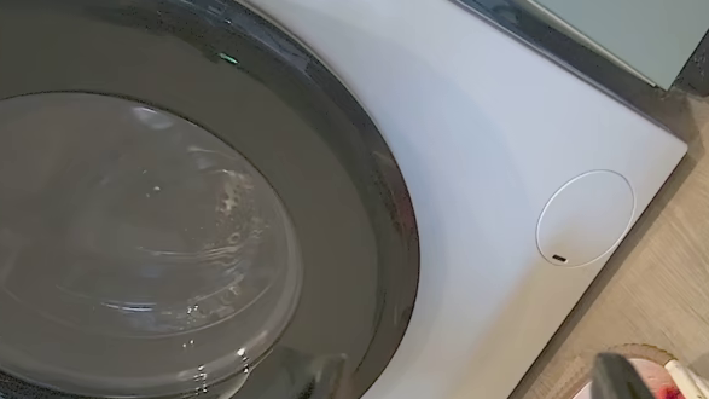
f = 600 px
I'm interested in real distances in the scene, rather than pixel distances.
point (545, 160)–point (292, 289) distance: 10.3 inches
Euclidean point (288, 279)–point (309, 138): 6.1 inches
sensor-to-point (152, 64) distance: 16.8 inches
spatial distance point (233, 97) to point (152, 64): 2.1 inches
